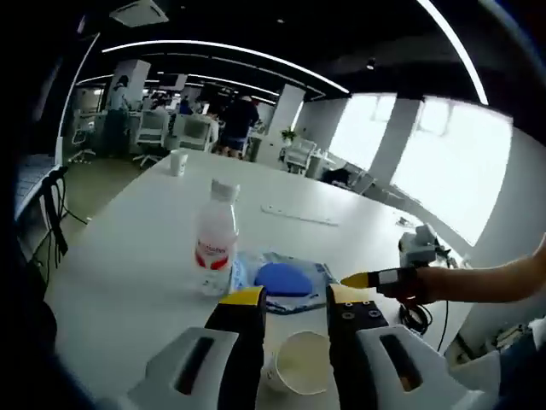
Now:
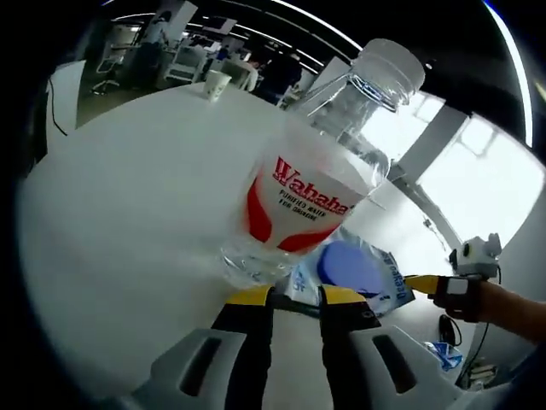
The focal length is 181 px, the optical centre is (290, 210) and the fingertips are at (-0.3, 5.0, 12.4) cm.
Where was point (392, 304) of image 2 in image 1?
[319, 300]
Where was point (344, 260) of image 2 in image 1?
[277, 275]
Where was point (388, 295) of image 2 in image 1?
[317, 293]
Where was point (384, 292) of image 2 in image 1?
[314, 292]
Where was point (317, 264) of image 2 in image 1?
[254, 280]
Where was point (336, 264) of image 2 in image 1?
[270, 278]
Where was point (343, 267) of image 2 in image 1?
[276, 280]
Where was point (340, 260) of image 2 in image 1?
[273, 275]
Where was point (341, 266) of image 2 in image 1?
[274, 279]
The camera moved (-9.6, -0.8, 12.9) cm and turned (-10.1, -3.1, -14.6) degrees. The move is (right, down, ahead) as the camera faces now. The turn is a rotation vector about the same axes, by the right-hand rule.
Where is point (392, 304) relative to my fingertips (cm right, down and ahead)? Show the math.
Same point in image 1: (319, 300)
Lens distortion: too large to triangulate
Depth: about 19.5 cm
Right of the camera: about 13.9 cm
Down from the camera: about 12.9 cm
Offset = (right, down, depth) - fingertips = (13.9, 12.9, 19.5) - (-0.3, 5.0, 12.4) = (14.2, 7.9, 7.1) cm
Between the fingers? no
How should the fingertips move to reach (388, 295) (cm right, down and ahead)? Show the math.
Same point in image 1: (317, 293)
Lens distortion: too large to triangulate
Depth: about 20.6 cm
Right of the camera: about 13.7 cm
Down from the camera: about 11.8 cm
Offset = (right, down, depth) - fingertips = (13.7, 11.8, 20.6) - (-0.3, 5.0, 12.4) = (14.0, 6.8, 8.2) cm
Between the fingers? no
